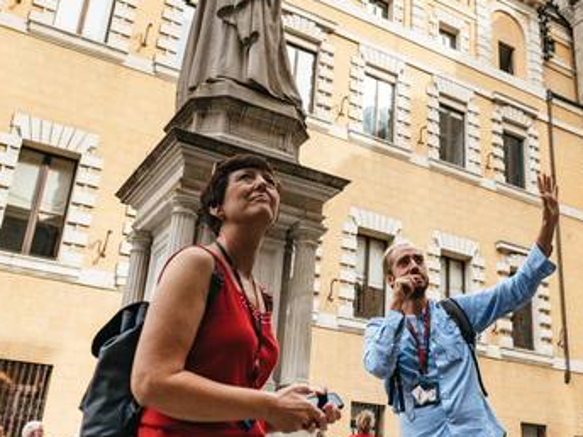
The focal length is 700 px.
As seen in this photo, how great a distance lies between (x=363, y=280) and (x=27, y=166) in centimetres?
732

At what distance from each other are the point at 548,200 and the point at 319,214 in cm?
315

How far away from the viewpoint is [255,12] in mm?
6279

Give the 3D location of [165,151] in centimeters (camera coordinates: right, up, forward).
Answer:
(-93, 52, 555)

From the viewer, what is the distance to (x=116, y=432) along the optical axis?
1.78 metres

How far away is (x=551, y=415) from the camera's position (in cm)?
1715

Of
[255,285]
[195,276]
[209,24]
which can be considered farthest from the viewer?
[209,24]

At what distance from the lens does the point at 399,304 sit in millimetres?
2918

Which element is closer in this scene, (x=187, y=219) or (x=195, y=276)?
(x=195, y=276)

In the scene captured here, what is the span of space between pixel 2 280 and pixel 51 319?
3.23 feet

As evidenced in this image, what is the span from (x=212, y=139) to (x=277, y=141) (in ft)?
2.85

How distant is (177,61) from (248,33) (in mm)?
9323

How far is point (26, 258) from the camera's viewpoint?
12635 millimetres

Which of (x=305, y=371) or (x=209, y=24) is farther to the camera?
(x=209, y=24)

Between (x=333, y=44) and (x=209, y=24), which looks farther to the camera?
(x=333, y=44)

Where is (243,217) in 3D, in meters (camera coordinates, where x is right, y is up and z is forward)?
(-0.12, 0.00, 1.91)

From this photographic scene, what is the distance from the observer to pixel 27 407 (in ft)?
39.4

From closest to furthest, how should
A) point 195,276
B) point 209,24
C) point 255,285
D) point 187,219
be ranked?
point 195,276
point 255,285
point 187,219
point 209,24

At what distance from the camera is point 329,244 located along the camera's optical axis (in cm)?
1581

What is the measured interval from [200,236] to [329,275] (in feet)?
34.3

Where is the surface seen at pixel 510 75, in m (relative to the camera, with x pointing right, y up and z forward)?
(6.79, 4.45, 20.66)

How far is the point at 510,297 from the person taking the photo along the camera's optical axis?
9.86 feet

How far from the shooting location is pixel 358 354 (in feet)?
50.5
